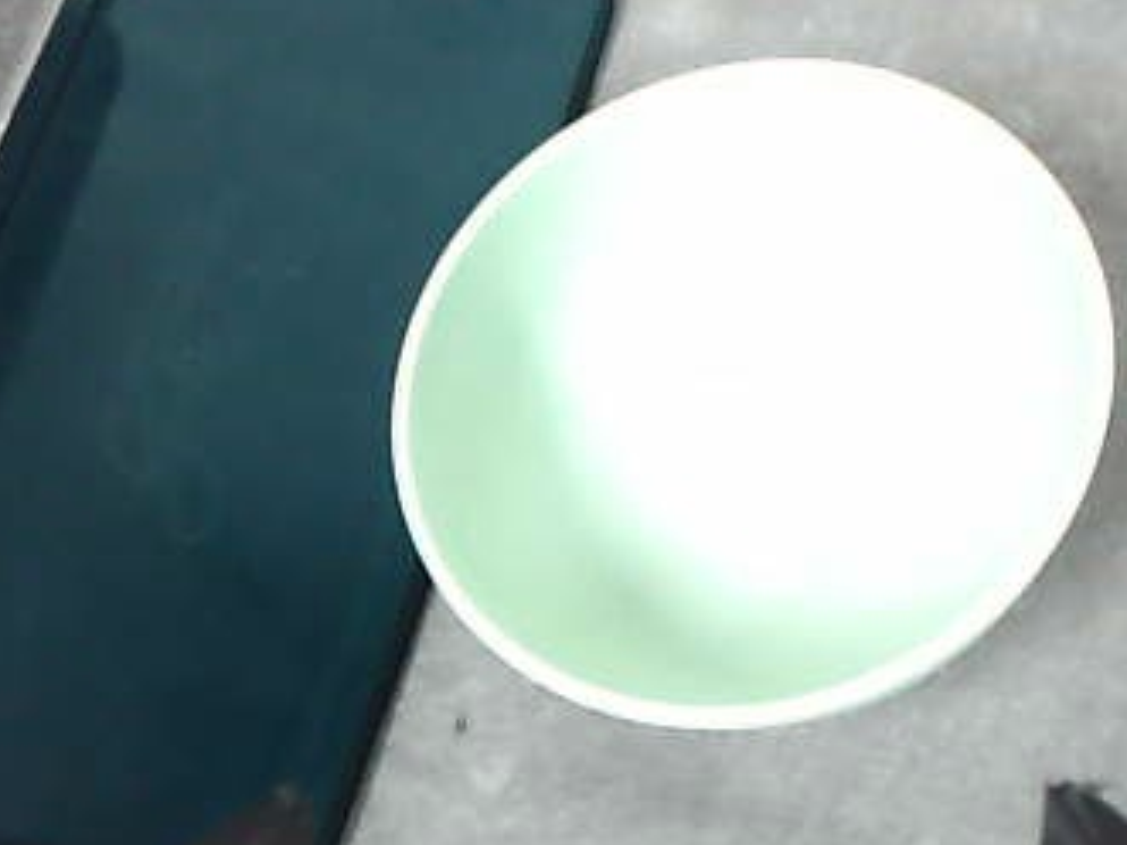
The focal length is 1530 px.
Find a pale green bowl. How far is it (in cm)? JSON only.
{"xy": [750, 413], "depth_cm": 34.3}
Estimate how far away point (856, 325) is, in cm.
34.5
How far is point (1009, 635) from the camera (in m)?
0.31
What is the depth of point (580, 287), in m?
0.34
